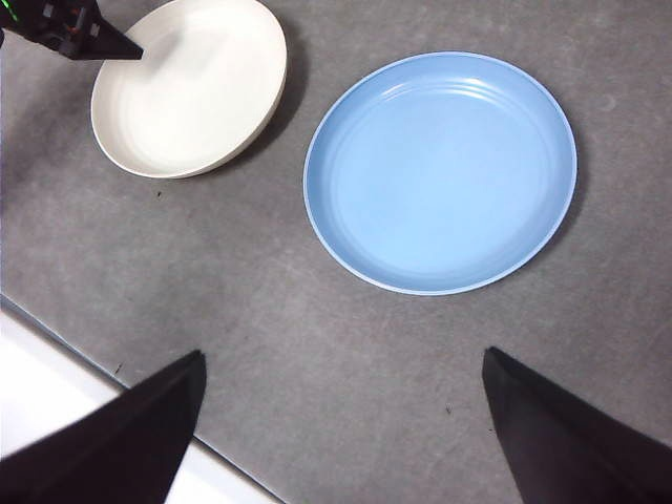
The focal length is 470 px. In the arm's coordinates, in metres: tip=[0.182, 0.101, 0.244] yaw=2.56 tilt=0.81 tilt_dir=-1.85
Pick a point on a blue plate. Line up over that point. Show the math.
Blue plate: at (439, 175)
Where the gripper would land: (440, 418)
Error right in the image ≈ 0.013 m
Error up in the image ≈ 0.179 m
Image right, in the arm's axes = (cos(yaw), sin(yaw)) = (cos(2.56), sin(2.56)) = (-0.836, 0.549)
Image up, in the arm's axes = (-sin(yaw), cos(yaw)) = (-0.549, -0.836)
Move = error right · image right + error up · image up = 0.013 · (-0.836, 0.549) + 0.179 · (-0.549, -0.836) = (-0.109, -0.143) m
Target = tip + move = (0.182, 0.101) + (-0.109, -0.143) = (0.073, -0.042) m
Length of the move = √((-0.109)² + (-0.143)²) = 0.180 m
Lined up to begin with (within 0.02 m)? 0.180 ≥ 0.02, so no
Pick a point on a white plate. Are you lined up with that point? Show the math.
White plate: at (173, 112)
Where the gripper would land: (440, 418)
Error right in the image ≈ -0.233 m
Error up in the image ≈ 0.280 m
Image right, in the arm's axes = (cos(yaw), sin(yaw)) = (cos(2.56), sin(2.56)) = (-0.836, 0.549)
Image up, in the arm's axes = (-sin(yaw), cos(yaw)) = (-0.549, -0.836)
Move = error right · image right + error up · image up = -0.233 · (-0.836, 0.549) + 0.280 · (-0.549, -0.836) = (0.041, -0.362) m
Target = tip + move = (0.182, 0.101) + (0.041, -0.362) = (0.223, -0.261) m
Length of the move = √(0.041² + (-0.362)²) = 0.364 m
Lined up (within 0.02 m)? 0.364 ≥ 0.02, so no
